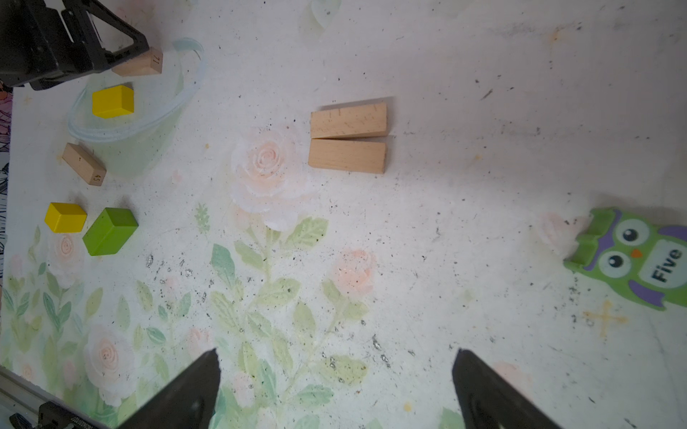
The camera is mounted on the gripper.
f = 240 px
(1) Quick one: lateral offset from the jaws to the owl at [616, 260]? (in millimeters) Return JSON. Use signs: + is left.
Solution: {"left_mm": -198}
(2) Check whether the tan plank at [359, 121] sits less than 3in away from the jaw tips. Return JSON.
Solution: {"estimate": false}
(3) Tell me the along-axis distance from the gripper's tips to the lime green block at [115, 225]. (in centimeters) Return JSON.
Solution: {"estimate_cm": 21.7}
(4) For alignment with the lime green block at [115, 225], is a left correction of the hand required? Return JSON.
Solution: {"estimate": true}
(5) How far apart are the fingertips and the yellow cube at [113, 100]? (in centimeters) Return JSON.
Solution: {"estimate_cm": 43.5}
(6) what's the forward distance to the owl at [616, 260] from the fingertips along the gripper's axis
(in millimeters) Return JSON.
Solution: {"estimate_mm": 77}
